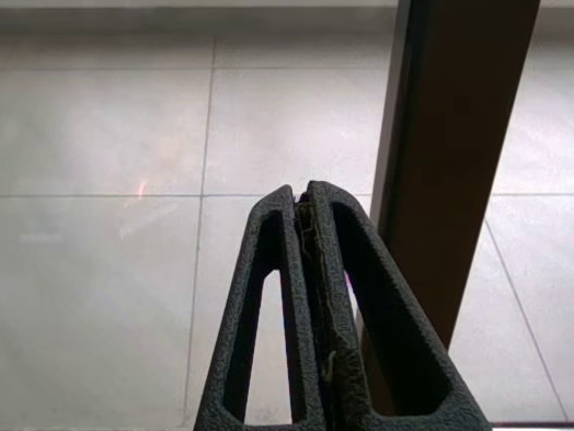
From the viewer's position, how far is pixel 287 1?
2.122 metres

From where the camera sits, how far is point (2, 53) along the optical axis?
75.78 inches

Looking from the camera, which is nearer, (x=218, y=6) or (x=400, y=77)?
(x=400, y=77)

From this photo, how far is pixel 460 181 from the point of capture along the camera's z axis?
1.929 ft

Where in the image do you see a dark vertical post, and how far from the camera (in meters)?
(473,50), 0.514 meters

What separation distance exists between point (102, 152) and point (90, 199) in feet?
0.548

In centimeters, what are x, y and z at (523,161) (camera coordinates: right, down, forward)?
(54.3, -12.3, 166.4)

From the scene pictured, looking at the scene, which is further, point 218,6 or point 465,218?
point 218,6

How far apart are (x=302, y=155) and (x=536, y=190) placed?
0.526m

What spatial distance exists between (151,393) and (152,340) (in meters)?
0.109

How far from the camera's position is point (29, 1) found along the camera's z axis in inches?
82.90

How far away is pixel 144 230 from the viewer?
1.446 meters

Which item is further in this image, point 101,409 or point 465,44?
point 101,409

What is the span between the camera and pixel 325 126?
1.701 metres

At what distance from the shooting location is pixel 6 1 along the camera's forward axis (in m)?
2.099

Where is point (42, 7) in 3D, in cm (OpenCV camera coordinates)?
(-75.5, -63.6, 210.9)

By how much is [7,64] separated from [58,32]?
0.215m

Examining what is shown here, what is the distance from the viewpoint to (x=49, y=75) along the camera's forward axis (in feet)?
6.117
